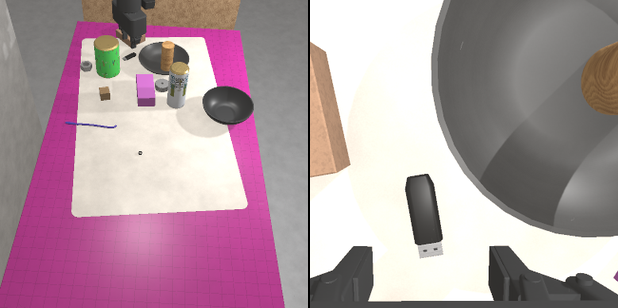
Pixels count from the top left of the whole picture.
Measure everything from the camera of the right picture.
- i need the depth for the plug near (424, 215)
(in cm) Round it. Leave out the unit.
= 16
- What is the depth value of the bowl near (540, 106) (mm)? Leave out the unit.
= 169
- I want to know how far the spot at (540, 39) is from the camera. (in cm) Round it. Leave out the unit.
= 16
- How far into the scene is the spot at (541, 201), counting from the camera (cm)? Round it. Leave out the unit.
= 16
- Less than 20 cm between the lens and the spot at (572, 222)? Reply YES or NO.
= YES
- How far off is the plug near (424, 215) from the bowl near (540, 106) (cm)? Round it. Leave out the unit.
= 9
